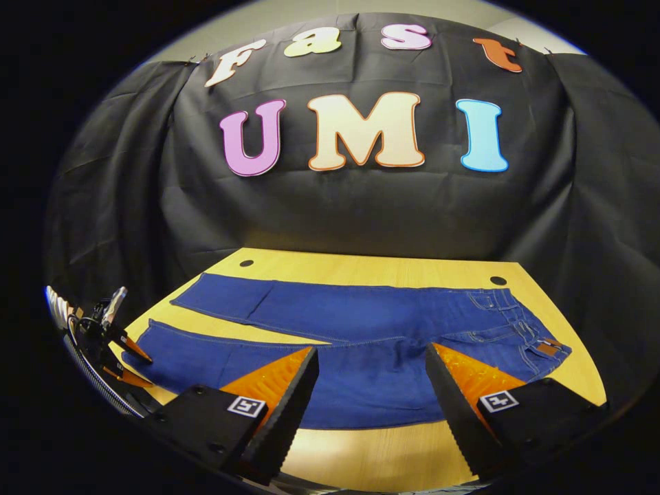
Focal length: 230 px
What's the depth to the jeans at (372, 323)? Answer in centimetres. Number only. 41.6
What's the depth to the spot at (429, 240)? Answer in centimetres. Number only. 71.3
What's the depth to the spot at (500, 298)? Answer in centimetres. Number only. 40.8
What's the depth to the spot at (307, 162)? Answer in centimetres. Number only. 69.4
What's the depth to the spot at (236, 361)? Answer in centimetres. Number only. 32.4
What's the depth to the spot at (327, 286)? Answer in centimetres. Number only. 57.5
